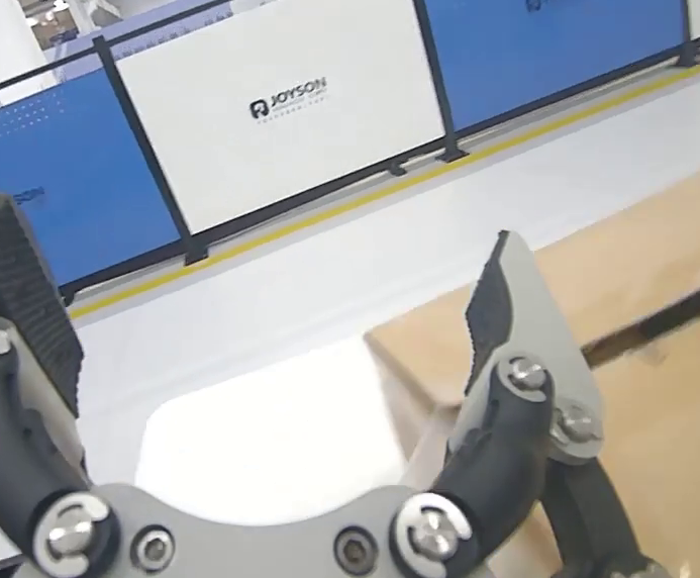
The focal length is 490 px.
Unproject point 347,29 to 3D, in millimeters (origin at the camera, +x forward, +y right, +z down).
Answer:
(2191, 11, -1233)

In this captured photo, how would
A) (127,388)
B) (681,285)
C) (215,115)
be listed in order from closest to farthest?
(681,285) < (127,388) < (215,115)

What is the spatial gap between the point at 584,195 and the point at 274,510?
192.3 cm

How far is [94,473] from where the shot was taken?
1390mm

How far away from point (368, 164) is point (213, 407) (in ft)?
7.040

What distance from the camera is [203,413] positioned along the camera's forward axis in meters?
0.556

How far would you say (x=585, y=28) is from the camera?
2.553m

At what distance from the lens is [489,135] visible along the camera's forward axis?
107.48 inches

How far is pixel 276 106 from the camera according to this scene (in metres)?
2.252

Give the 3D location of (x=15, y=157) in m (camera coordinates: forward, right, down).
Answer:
(1.964, -1.562, -0.600)

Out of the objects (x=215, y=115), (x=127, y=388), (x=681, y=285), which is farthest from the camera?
(x=215, y=115)

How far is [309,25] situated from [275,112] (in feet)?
1.435

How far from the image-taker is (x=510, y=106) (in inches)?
103.40

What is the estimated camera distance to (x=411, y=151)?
2.574m

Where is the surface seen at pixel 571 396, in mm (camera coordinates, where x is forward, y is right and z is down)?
(102, 40, 19)

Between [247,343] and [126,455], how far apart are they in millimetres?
543

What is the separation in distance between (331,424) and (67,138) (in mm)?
2147

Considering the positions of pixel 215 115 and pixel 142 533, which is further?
pixel 215 115

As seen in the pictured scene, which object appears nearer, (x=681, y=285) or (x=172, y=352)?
(x=681, y=285)

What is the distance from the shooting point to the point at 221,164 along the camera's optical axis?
7.543 feet

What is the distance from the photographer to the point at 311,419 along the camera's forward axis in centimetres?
51.4

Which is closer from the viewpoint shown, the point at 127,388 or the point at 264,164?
the point at 127,388

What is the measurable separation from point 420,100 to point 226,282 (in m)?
1.345
